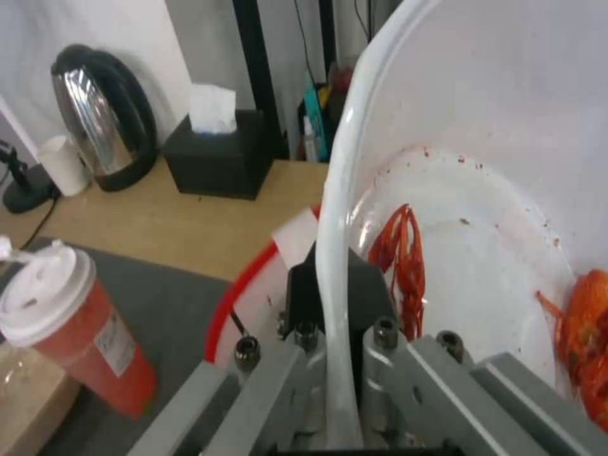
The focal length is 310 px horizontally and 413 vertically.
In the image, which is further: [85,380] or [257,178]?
[257,178]

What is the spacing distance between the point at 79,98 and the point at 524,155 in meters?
0.790

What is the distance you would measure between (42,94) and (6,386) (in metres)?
0.753

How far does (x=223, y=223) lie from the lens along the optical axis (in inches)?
24.34

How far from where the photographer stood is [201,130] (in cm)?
65.2

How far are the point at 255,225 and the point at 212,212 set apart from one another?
0.109 meters

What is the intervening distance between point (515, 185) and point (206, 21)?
0.701 metres

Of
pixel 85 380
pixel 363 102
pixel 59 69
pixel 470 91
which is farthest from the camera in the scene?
pixel 59 69

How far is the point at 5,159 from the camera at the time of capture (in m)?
0.763

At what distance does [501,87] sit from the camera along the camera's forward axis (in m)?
0.174

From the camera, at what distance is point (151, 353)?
475mm

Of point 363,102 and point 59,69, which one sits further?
point 59,69

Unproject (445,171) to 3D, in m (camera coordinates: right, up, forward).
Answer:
(0.088, 0.027, 0.192)

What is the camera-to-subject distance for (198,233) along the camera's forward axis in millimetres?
615

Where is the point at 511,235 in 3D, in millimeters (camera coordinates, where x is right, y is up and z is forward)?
(128, -3, 190)

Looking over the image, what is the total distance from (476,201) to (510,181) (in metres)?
0.024

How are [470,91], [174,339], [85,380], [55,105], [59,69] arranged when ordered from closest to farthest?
1. [470,91]
2. [85,380]
3. [174,339]
4. [59,69]
5. [55,105]

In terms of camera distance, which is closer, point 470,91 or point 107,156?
point 470,91

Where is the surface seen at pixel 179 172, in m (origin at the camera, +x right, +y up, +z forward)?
(-0.272, 0.092, 0.660)

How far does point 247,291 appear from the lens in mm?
168

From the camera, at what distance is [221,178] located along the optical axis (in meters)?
0.634

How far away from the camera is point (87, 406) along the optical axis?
0.443 m

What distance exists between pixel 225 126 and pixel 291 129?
49.4cm
